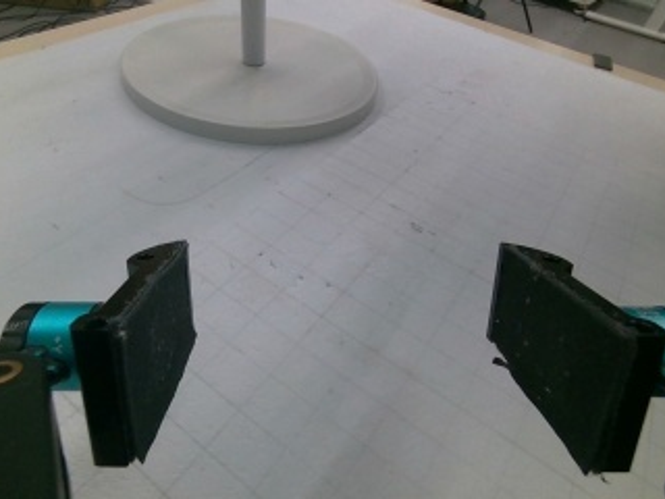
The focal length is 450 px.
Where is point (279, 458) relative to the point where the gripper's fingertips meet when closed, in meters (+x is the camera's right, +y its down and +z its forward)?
(-0.020, 0.070, 0.052)

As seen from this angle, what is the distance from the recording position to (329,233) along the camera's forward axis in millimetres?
256

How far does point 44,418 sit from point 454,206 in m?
0.269

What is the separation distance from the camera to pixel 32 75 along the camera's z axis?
0.323 metres

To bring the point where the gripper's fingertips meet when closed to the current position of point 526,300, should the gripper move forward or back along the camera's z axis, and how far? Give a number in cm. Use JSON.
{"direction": "back", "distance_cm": 1.8}

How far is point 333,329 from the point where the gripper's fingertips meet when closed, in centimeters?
10.2

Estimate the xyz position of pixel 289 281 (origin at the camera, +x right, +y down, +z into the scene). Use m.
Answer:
(-0.022, 0.016, 0.226)

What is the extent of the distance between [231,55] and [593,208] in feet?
0.976

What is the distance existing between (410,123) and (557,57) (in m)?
0.275

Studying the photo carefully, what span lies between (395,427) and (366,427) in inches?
0.47

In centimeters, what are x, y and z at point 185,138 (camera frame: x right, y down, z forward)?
(-9.9, -7.5, 29.8)

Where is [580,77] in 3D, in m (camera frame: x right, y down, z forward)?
(0.256, -0.178, 0.485)

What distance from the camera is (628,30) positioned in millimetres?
2807

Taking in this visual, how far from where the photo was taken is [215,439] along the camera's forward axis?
16.7cm

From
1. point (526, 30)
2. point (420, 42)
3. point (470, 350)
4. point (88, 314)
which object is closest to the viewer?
point (88, 314)

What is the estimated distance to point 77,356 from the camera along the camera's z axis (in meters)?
0.065

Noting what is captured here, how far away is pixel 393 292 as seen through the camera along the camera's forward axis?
0.234 metres

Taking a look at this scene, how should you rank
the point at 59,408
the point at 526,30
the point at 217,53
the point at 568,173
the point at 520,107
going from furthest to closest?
the point at 526,30, the point at 520,107, the point at 217,53, the point at 568,173, the point at 59,408

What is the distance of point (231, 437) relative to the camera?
168mm

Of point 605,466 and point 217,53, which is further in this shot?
point 217,53

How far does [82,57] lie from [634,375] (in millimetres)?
419

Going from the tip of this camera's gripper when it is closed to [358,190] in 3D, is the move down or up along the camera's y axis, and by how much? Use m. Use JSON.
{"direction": "up", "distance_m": 0.045}

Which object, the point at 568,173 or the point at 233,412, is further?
the point at 568,173

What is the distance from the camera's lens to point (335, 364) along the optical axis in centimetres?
19.9

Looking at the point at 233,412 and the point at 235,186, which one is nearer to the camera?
the point at 233,412

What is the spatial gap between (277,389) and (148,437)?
114 millimetres

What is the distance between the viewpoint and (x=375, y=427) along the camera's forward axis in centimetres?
18.2
